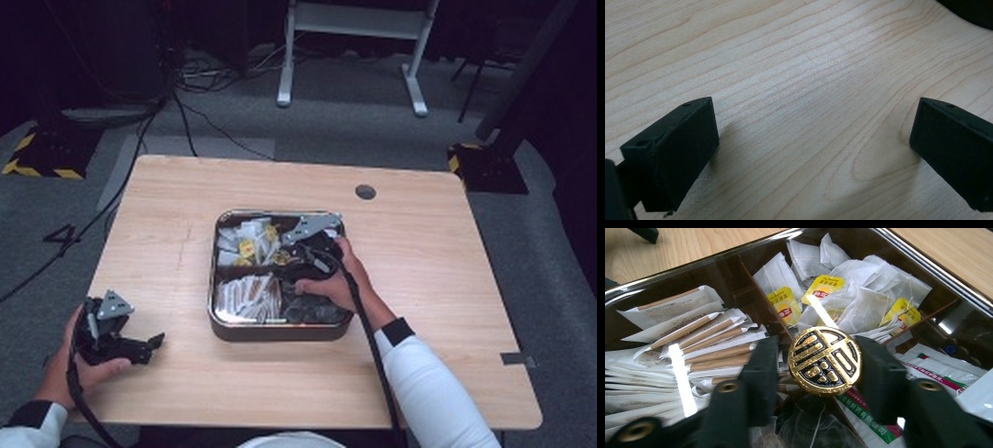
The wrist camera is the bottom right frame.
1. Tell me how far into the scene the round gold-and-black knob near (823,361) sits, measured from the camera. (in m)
The depth is 0.081 m.
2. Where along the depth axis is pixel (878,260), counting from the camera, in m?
Around 0.168 m.
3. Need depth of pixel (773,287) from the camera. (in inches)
That's 6.7 in.
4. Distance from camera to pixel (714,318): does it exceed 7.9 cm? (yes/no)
yes
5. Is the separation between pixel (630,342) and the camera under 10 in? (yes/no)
yes
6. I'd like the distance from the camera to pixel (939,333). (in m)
0.167 m or so.
